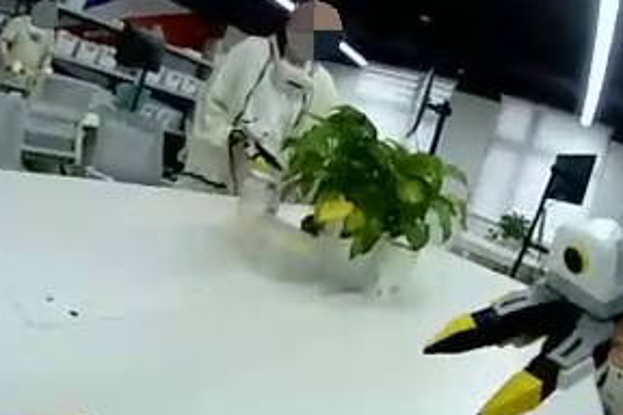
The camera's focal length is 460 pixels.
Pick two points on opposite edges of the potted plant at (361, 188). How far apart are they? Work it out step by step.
Real size ≈ 36.3 cm
Opposite edges: (287, 146), (446, 238)
Size in pixels = √((446 - 287)² + (238 - 146)²) = 184 px
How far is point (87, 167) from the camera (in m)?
2.833
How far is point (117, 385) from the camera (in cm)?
33.5
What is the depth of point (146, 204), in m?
0.990
